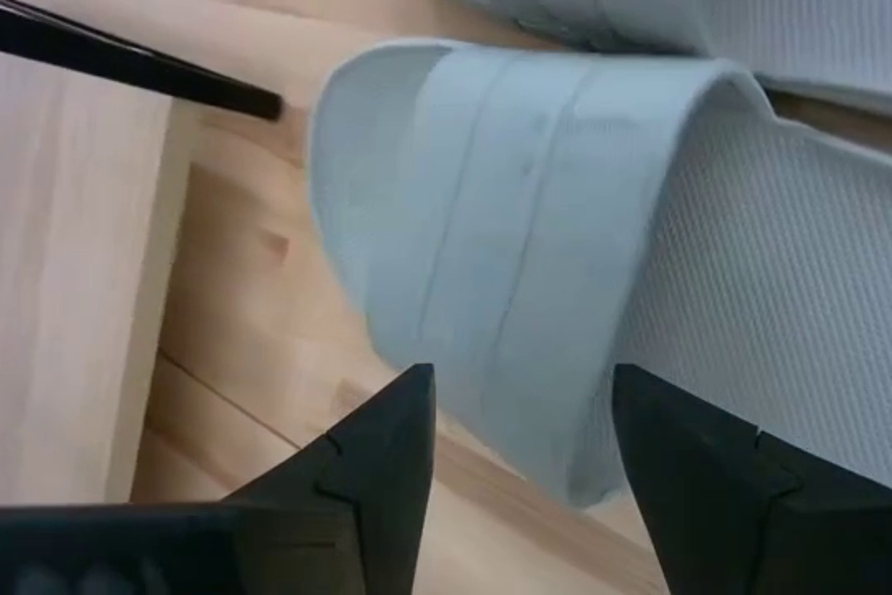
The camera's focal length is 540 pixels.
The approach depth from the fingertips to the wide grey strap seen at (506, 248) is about 0.018 m.
